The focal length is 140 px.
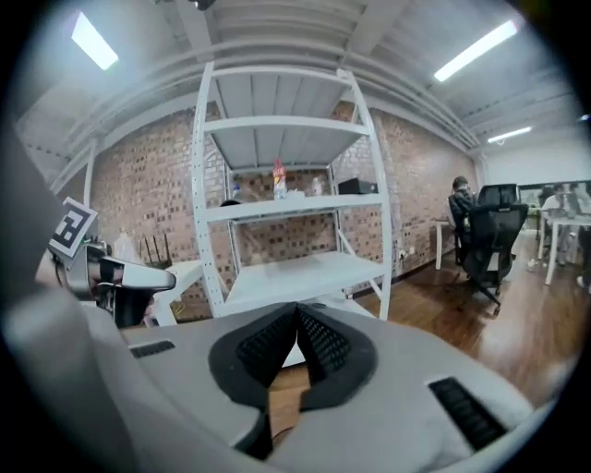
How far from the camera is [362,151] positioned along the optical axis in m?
1.392

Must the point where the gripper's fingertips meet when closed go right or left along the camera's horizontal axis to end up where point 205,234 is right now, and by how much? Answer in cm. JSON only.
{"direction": "left", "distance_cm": 36.1}

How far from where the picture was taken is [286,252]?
4.244ft

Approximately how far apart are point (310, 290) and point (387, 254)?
0.524 m

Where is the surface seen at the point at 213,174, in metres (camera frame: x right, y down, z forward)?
(-0.757, -0.571, 1.149)

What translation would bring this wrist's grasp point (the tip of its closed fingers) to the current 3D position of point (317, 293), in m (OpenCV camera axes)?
(0.118, 0.234, 0.549)

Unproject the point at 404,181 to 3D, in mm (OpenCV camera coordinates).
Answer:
(1499, -728, 1548)

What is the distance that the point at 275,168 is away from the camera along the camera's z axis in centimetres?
64.0

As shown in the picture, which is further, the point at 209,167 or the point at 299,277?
the point at 209,167

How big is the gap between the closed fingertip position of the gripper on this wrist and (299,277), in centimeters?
72.2

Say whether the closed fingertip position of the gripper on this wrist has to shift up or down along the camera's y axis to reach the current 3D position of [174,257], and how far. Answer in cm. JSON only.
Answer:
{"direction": "down", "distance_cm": 16.7}

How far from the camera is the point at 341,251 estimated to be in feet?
4.389

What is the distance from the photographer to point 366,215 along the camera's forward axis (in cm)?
143.5

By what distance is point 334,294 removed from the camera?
130.8cm

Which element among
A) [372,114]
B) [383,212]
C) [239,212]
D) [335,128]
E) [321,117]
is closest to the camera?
[239,212]

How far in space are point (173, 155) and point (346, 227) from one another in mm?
1980

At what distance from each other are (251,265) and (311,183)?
3.155 feet

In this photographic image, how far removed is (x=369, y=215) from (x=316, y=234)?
672mm

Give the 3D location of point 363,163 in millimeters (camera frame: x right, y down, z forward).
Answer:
(782, -808, 1401)

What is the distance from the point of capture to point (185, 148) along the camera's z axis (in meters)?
1.085

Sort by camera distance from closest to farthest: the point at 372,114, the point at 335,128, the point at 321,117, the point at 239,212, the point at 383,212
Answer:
1. the point at 239,212
2. the point at 335,128
3. the point at 383,212
4. the point at 321,117
5. the point at 372,114

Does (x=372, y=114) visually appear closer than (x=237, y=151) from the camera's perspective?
No

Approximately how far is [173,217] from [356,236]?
74.27 inches

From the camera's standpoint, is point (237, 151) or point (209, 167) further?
point (209, 167)

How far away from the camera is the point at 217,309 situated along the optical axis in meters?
0.544

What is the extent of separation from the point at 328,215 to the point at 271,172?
2.253ft

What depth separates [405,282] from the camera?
1.540 metres
